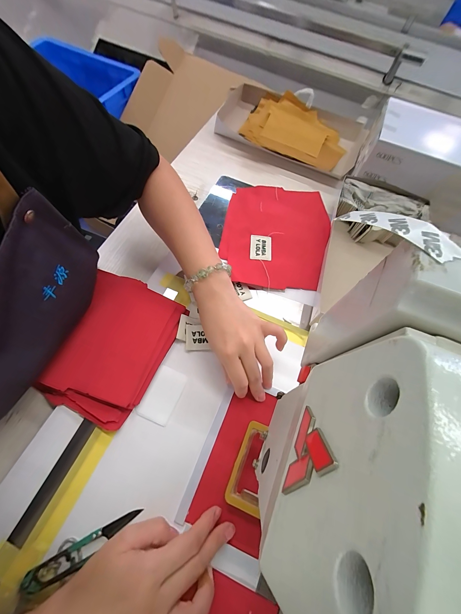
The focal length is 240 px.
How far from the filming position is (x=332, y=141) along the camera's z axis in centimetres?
57.7

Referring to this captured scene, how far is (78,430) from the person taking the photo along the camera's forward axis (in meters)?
0.276

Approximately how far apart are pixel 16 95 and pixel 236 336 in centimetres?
26.1

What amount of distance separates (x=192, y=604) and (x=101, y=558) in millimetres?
85

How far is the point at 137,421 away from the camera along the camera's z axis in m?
0.283

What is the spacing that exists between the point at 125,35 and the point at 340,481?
1.314 meters

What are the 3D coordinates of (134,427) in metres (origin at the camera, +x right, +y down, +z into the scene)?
(-0.113, 0.142, 0.281)

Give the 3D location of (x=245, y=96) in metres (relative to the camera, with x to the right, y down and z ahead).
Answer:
(0.036, -0.524, 0.594)

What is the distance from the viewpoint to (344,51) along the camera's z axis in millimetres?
839

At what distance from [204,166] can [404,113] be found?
394mm

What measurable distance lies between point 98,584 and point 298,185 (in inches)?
25.48

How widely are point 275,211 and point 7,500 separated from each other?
52.6 centimetres

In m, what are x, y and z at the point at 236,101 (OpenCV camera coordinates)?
(0.015, -0.527, 0.611)

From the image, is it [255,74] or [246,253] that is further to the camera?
[255,74]

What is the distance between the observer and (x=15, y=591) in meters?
0.218

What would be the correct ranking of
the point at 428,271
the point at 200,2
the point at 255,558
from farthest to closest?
the point at 200,2 > the point at 255,558 > the point at 428,271

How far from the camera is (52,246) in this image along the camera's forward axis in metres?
0.229

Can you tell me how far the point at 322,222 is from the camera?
1.401 ft

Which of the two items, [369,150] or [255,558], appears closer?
[255,558]

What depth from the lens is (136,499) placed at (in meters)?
0.253

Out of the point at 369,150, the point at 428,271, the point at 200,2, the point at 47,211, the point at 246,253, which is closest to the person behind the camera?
the point at 428,271

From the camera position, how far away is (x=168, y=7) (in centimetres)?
79.8

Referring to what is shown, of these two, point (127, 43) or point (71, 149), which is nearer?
point (71, 149)
